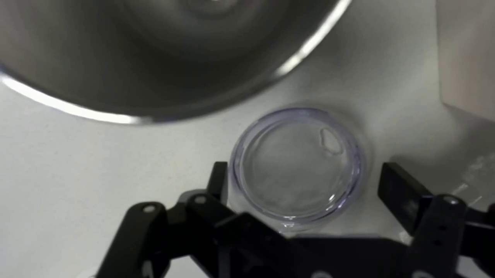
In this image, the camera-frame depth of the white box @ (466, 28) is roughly 5 in.
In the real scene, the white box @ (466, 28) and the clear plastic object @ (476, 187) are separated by 4 in, point to point.
